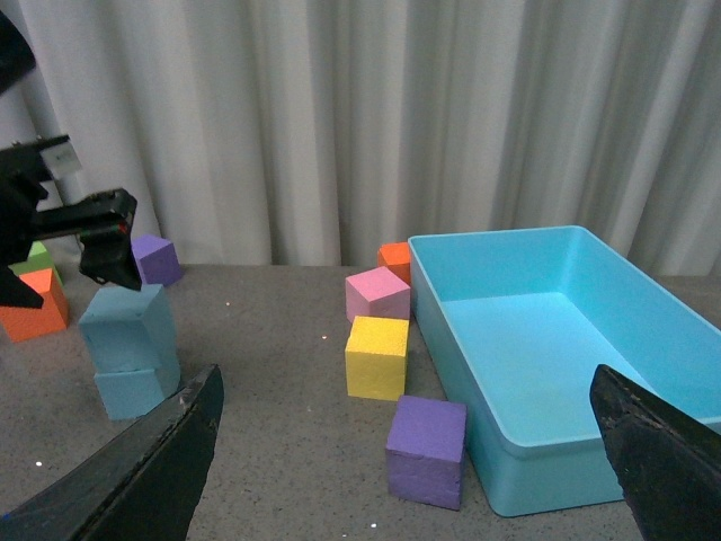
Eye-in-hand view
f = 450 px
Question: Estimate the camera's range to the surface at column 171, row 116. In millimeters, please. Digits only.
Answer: 615

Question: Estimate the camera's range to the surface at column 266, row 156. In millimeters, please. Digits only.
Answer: 664

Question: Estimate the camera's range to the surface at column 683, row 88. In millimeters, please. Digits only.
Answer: 565

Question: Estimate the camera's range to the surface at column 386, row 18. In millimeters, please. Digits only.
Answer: 554

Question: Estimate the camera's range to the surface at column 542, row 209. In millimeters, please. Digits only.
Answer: 697

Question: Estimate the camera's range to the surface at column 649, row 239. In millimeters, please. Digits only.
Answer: 706

